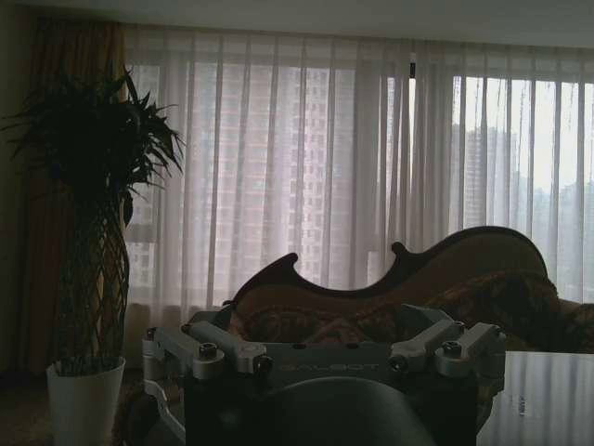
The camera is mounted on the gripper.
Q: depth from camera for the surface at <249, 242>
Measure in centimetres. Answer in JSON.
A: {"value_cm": 242.7}
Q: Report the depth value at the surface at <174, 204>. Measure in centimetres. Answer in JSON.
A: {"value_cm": 243.5}
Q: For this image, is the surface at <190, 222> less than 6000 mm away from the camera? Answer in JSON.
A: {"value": true}
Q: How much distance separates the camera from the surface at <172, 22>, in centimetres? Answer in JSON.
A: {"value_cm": 226.8}
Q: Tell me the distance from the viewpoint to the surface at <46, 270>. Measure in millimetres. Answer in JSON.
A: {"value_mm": 2233}
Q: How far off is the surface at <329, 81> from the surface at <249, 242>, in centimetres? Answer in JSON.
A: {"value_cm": 121.8}
